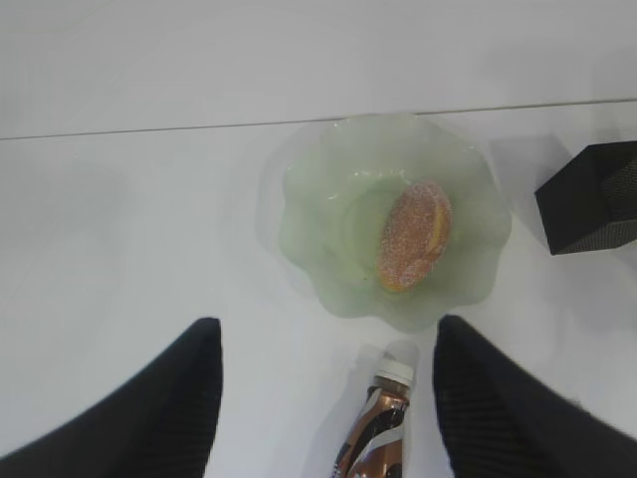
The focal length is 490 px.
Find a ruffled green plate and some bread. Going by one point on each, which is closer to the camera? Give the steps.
Ruffled green plate: pixel (341, 188), depth: about 51.9 cm
Bread: pixel (416, 229), depth: about 44.8 cm
Depths: 44.8 < 51.9
Answer: bread
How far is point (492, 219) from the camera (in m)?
0.472
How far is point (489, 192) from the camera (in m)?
0.475
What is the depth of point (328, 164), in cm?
50.2
